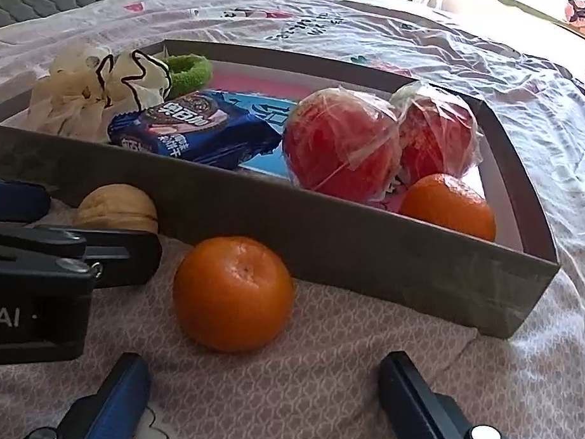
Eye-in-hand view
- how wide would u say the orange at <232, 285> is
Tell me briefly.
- The orange at <232, 285>: about 0.037 metres.
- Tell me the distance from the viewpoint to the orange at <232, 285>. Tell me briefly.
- Maybe 0.112 metres.
